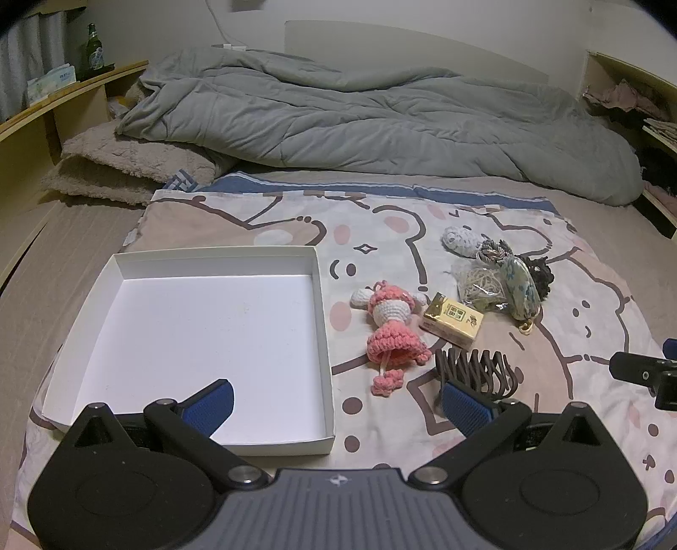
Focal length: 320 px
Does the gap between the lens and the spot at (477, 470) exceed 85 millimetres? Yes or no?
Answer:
No.
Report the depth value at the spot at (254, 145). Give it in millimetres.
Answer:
639 millimetres.
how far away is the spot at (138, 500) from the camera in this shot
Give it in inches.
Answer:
1.8 inches.
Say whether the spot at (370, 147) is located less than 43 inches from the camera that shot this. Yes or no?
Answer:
Yes.
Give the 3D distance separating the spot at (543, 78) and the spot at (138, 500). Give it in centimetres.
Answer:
169.7 centimetres.
